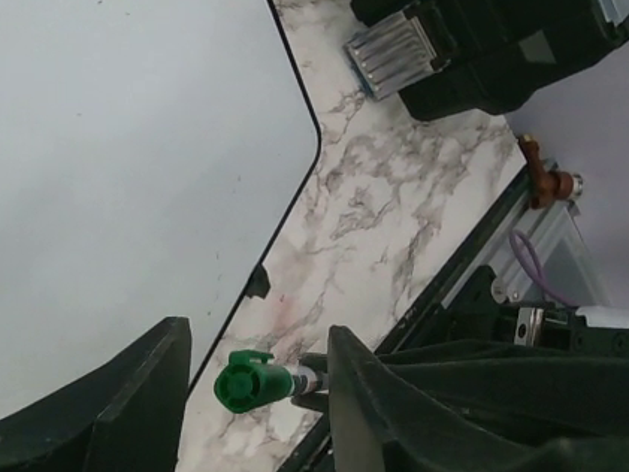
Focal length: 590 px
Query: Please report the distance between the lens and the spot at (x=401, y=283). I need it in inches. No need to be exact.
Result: 24 in
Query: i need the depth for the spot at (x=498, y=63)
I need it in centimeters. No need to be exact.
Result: 53 cm
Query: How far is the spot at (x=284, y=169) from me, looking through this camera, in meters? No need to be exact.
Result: 0.47 m
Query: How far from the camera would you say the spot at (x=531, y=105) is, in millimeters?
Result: 769 mm
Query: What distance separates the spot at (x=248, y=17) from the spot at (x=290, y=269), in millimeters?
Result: 215 mm
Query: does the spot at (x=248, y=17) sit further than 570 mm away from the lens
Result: No
